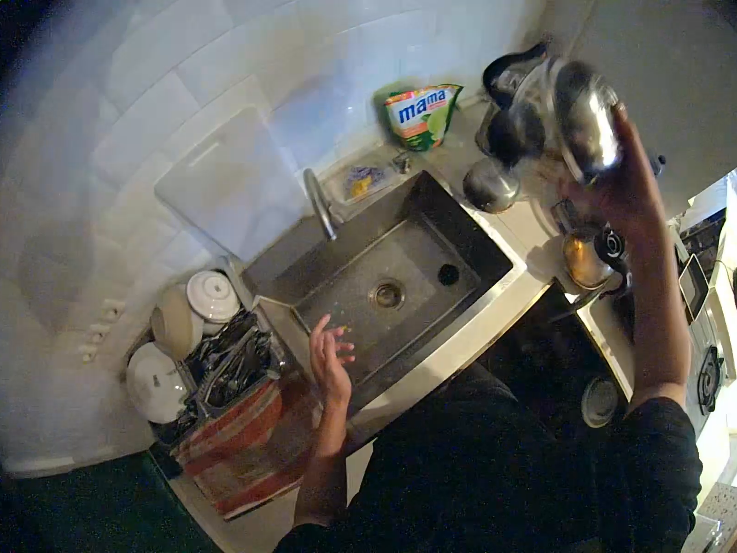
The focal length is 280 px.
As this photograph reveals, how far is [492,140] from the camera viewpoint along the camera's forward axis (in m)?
0.32

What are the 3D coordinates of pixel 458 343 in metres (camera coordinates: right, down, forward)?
(0.200, 0.151, 0.605)

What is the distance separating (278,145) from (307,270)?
362 millimetres

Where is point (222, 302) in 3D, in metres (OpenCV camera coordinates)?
(-0.347, 0.058, 0.603)

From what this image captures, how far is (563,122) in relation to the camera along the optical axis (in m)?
0.19

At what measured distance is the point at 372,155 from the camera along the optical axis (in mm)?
680

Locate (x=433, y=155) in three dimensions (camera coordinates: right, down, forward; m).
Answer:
(0.175, -0.337, 0.723)

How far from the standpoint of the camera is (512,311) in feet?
1.99

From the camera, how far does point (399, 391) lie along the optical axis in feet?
1.95

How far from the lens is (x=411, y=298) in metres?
0.85

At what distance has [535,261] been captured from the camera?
62.6 centimetres

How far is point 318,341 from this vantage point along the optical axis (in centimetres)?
51.3

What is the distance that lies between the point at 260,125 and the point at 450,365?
0.65m

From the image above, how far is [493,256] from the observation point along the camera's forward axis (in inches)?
33.02
